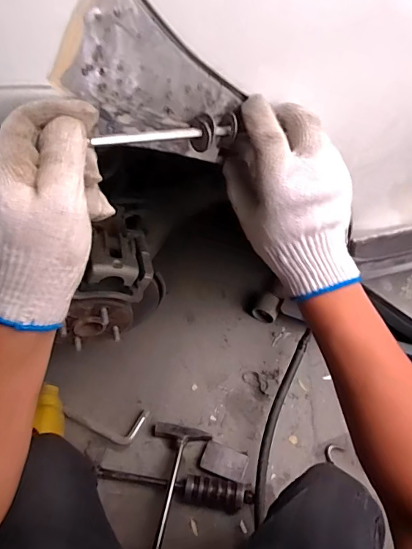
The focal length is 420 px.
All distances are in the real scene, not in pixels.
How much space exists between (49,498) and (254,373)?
20.98 inches

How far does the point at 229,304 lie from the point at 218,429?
0.308 m

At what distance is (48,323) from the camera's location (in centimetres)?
27.4

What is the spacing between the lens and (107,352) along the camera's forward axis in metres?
0.989

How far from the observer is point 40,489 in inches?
22.90

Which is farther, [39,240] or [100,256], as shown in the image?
[100,256]

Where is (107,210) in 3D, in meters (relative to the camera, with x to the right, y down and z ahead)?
(-0.072, -0.046, 0.310)

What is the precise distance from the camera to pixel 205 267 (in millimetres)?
1106

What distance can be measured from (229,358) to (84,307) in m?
0.443

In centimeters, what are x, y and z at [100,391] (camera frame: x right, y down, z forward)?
(-24.0, 26.4, 95.2)

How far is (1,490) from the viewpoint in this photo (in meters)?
0.318

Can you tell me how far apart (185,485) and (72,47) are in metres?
0.793

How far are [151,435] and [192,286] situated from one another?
39.0 cm

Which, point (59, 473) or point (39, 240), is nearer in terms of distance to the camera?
point (39, 240)

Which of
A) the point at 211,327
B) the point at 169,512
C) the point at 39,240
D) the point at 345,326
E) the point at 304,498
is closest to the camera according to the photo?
the point at 39,240

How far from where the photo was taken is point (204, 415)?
94.5 cm

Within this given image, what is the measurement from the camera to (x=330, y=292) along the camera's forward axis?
34.4 cm

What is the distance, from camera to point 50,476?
59.6cm

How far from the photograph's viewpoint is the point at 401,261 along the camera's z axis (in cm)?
72.1

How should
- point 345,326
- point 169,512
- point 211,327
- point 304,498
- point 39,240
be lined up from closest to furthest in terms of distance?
point 39,240
point 345,326
point 304,498
point 169,512
point 211,327

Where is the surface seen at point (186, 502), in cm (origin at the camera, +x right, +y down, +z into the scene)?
(-3.8, 44.7, 81.8)

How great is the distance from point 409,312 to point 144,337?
0.597m
